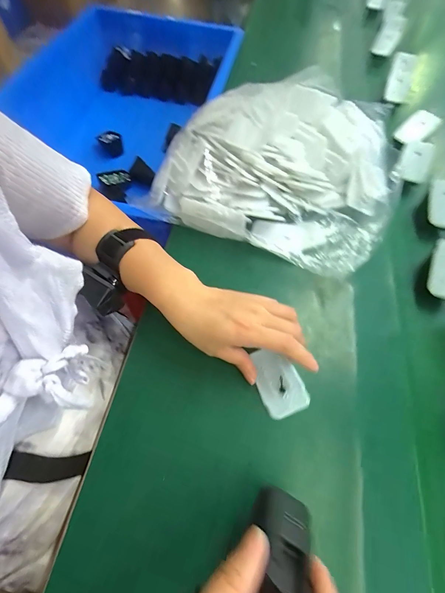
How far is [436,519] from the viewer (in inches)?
10.09

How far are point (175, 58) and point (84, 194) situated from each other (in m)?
0.563

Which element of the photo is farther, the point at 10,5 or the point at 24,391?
the point at 10,5

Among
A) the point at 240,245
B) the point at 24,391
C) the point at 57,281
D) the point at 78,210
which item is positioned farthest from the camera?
the point at 240,245

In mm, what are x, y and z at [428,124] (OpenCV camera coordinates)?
(312, -261, 403)

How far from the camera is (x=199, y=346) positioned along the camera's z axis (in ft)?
0.854

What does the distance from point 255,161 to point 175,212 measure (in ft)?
0.413

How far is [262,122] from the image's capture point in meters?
0.370

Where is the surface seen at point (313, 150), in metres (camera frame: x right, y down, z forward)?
(0.126, -0.203, 0.370)

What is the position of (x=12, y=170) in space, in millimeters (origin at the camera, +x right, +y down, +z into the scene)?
(-161, -97, 205)

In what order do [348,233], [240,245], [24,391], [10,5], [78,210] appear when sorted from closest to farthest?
[24,391] < [78,210] < [348,233] < [240,245] < [10,5]

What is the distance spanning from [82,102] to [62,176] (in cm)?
71.9

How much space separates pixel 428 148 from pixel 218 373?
0.432m

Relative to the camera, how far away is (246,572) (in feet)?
0.493

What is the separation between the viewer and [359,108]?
1.303ft

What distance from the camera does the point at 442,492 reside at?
26.0cm

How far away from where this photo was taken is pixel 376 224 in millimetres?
357

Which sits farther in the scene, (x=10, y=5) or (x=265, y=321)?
(x=10, y=5)

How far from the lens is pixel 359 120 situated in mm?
403

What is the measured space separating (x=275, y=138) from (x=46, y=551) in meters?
0.560

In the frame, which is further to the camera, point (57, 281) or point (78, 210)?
point (78, 210)

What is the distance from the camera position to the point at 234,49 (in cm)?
57.7

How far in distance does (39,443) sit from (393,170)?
474 millimetres
